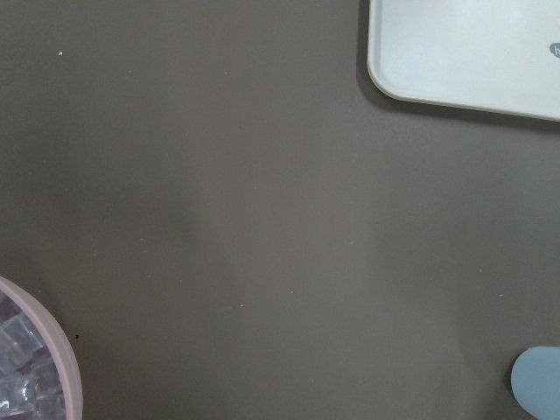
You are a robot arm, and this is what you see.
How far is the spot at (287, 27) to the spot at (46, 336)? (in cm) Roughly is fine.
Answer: 31
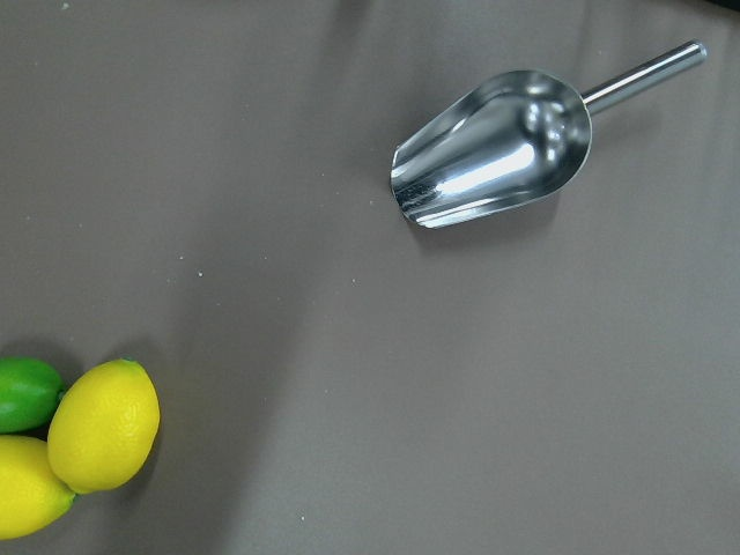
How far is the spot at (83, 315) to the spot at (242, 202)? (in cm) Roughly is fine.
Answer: 15
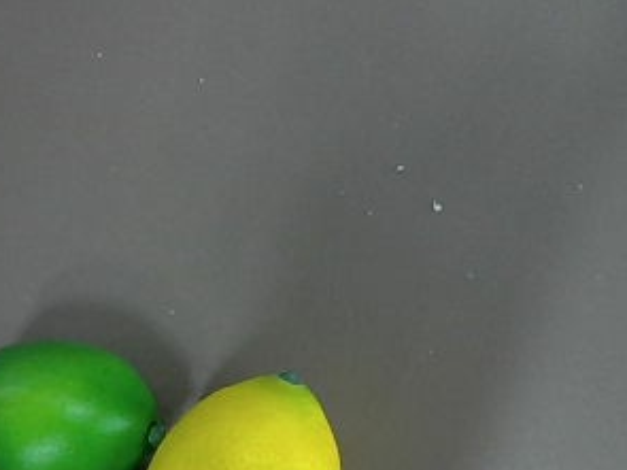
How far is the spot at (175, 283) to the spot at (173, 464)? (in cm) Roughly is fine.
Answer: 8
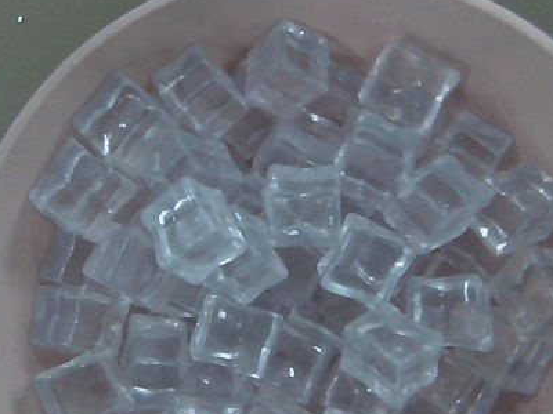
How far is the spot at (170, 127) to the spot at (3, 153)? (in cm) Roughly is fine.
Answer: 5
